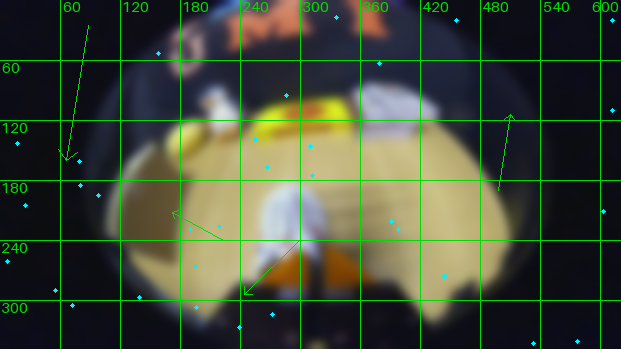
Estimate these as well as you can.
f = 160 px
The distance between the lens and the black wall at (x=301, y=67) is 47.3 cm.
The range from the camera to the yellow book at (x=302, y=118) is 39.3 cm.
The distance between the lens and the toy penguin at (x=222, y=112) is 40.3 cm.
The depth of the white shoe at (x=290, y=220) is 15.7 cm.
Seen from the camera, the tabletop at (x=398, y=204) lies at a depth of 24.1 cm.
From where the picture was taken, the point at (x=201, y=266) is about 19.2 cm away.
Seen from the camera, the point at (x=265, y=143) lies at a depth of 40.2 cm.
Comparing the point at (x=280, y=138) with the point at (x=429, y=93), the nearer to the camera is the point at (x=280, y=138).
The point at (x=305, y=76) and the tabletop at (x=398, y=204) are 61.6 cm apart.
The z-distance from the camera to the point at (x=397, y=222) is 21.9 cm.
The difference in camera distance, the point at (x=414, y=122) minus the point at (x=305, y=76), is -18.4 cm.
